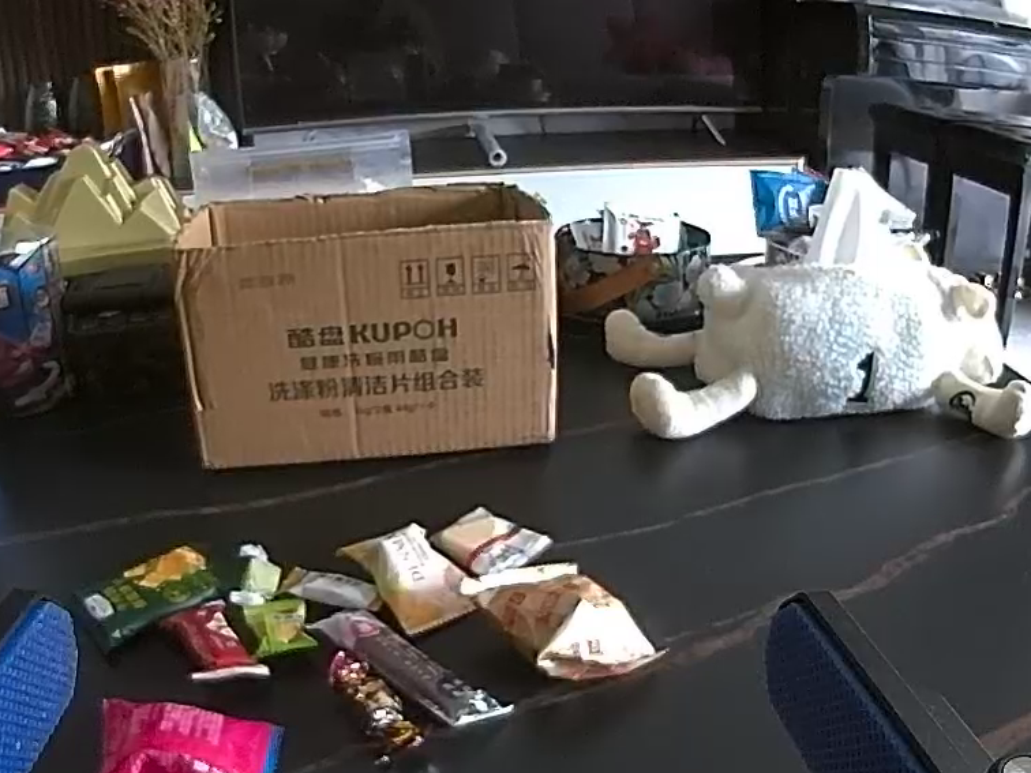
The estimated width of the cardboard box is 24cm.
Seen from the camera, of the pink packet and the snack packets the further one is the snack packets.
Going straight from the cardboard box at (372,325) to the dark table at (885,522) covers 34cm.
